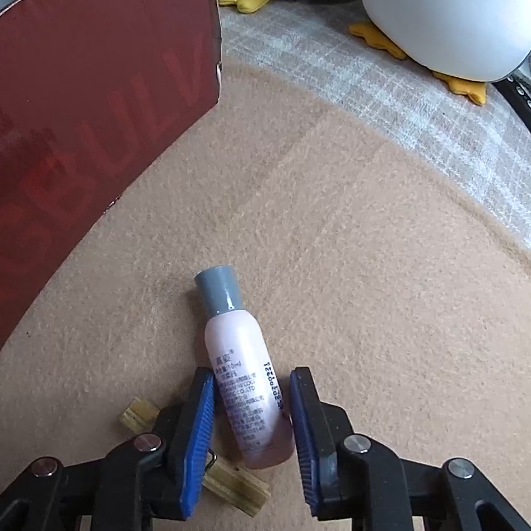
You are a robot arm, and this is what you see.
Distance of the grey cap from the lens? A rough figure will do.
Answer:
0.12 m
Find the depth of the small wooden clip. A rough figure will do.
Answer:
0.11 m
